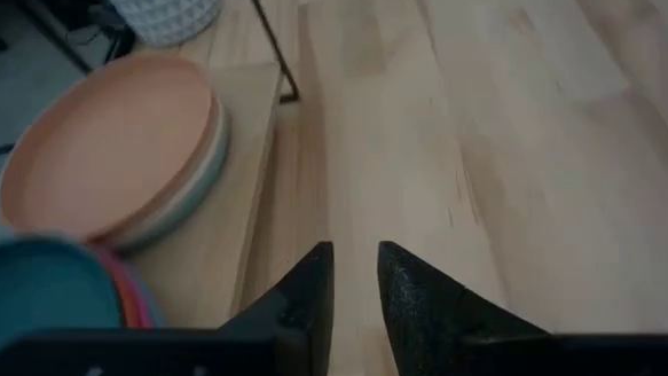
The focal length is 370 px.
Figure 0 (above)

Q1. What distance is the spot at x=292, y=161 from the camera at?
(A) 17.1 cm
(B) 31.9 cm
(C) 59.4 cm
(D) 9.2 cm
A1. B

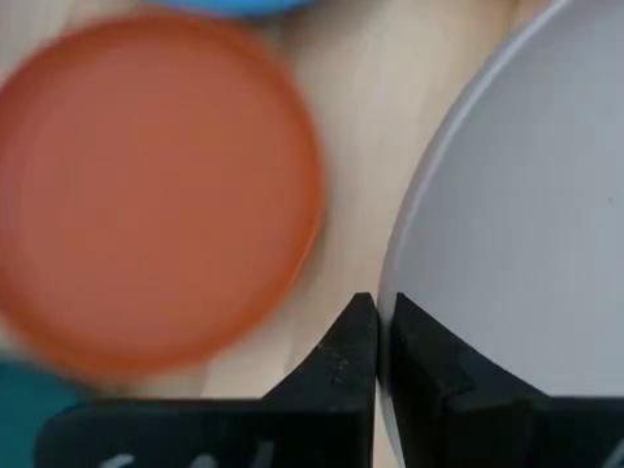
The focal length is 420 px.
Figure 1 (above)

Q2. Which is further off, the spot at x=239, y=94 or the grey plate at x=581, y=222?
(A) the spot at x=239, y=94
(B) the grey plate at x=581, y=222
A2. A

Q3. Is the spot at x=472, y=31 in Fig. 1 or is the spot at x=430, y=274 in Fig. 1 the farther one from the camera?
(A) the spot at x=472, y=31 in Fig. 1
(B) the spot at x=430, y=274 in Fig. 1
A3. A

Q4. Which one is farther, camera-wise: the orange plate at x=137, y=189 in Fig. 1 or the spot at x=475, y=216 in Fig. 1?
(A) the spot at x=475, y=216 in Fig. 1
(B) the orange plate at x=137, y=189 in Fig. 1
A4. B

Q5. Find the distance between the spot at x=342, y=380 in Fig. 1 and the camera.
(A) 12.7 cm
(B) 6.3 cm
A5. B

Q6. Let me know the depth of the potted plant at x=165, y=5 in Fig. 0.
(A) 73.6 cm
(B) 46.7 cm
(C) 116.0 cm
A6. B

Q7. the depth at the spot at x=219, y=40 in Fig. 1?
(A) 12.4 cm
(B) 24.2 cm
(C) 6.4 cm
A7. B

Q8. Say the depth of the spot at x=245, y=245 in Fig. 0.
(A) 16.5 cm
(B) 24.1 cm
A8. B

